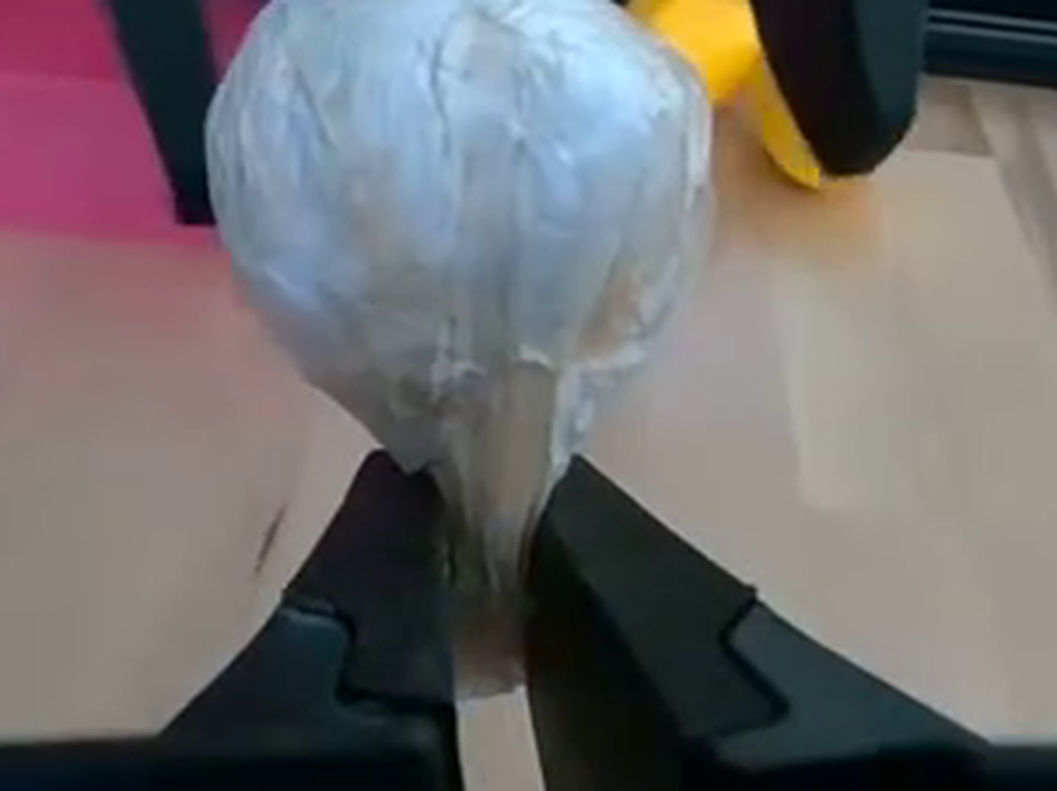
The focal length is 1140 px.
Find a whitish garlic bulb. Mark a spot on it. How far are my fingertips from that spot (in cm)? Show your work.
Where the fingertips would meet: pixel (477, 511), depth: about 10.9 cm
Whitish garlic bulb: pixel (460, 127), depth: about 8.1 cm
Forward = object depth - fingertip depth = 8.1 - 10.9 = -2.8 cm
Right of the fingertips: about -0.4 cm
Down from the fingertips: about -3.2 cm
Straight-line distance = sqrt(forward^2 + right^2 + down^2) = sqrt((-2.8)^2 + (-0.4)^2 + (-3.2)^2) = 4.3 cm
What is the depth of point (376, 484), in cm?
9.6
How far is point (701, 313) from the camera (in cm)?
37.8
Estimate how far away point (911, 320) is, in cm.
37.8
